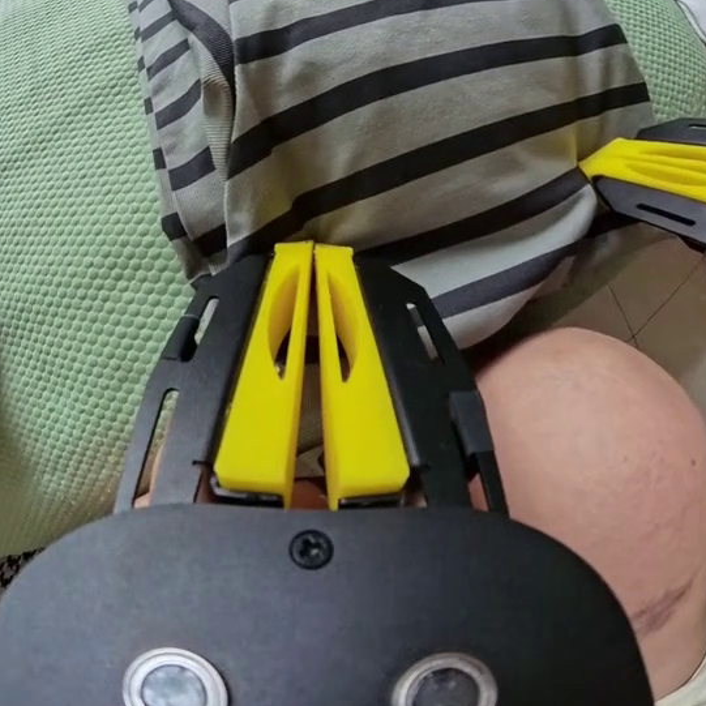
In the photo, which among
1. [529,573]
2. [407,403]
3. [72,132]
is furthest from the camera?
[72,132]

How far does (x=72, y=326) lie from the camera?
17.0 cm

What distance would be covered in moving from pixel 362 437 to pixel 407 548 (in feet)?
0.085

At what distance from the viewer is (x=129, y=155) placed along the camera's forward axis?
0.528 feet

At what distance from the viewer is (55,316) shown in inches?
6.65

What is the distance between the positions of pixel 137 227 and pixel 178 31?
112 mm

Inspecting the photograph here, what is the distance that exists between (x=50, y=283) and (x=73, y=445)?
0.099 meters

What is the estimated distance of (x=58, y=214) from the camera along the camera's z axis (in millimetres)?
162

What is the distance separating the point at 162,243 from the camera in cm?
16.5

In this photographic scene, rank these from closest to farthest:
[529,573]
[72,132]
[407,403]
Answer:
1. [529,573]
2. [407,403]
3. [72,132]

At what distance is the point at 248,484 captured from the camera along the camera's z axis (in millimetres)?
68

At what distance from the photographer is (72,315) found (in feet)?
0.554

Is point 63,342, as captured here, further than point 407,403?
Yes

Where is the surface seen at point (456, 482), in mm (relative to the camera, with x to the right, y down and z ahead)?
(20, 26, 71)

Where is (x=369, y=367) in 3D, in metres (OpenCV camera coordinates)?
(0.004, 0.004, 0.088)

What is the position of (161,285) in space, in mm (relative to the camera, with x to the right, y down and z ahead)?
(-97, -31, 168)

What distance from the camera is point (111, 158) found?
0.528 feet

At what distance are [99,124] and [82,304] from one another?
0.375 ft

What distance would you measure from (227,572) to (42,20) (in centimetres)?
40.4

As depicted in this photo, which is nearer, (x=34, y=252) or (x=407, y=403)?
(x=407, y=403)

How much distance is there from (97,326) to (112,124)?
12.4 centimetres

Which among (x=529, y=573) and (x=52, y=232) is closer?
(x=529, y=573)

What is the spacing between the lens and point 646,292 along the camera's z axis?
0.668 meters
